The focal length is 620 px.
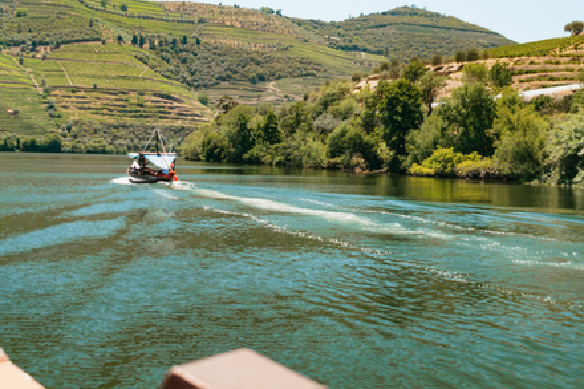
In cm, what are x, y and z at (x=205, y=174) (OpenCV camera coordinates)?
(-842, -196, 6045)

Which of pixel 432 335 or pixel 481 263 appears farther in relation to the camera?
pixel 481 263

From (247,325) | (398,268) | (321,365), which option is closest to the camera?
(321,365)

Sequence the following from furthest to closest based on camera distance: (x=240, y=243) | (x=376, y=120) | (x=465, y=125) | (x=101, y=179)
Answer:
(x=376, y=120) > (x=465, y=125) > (x=101, y=179) > (x=240, y=243)

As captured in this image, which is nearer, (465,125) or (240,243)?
(240,243)

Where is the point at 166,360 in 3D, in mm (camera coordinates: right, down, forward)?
(-1839, 2430, 9278)

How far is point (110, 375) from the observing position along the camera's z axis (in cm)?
870

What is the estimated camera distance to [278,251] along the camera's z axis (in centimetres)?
1829

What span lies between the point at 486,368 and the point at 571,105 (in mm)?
55625

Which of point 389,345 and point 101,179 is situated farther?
point 101,179

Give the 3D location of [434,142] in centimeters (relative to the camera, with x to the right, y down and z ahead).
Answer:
(1530, -556, 6622)

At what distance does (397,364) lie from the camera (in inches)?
365

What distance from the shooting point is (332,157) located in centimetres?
7743

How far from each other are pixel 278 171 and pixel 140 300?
5636 cm

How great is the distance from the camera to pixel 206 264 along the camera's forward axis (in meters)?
16.3

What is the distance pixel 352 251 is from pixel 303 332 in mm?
7895

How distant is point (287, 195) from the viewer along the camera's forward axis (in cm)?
3567

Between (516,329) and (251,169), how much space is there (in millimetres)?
65978

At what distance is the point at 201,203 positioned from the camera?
105ft

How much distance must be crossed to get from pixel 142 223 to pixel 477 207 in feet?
51.9

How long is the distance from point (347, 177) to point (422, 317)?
162ft

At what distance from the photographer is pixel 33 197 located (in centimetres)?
3265

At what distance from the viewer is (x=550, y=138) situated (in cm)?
5134
